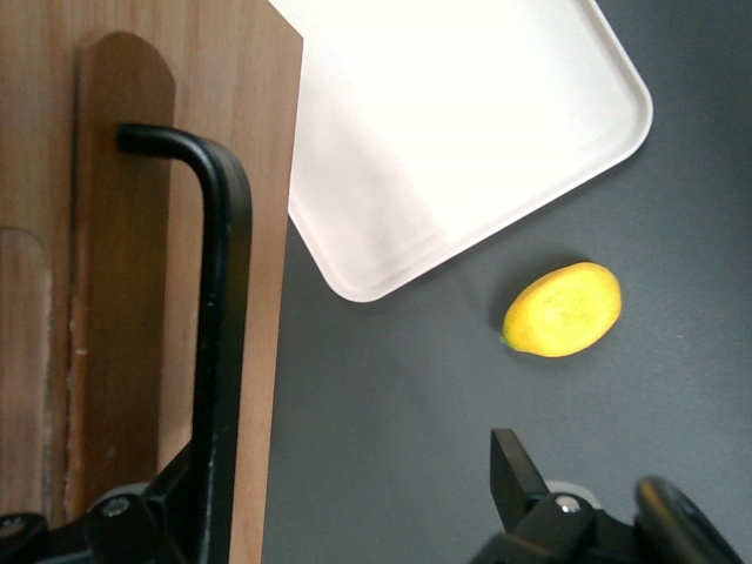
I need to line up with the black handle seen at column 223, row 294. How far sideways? Left by 28mm.
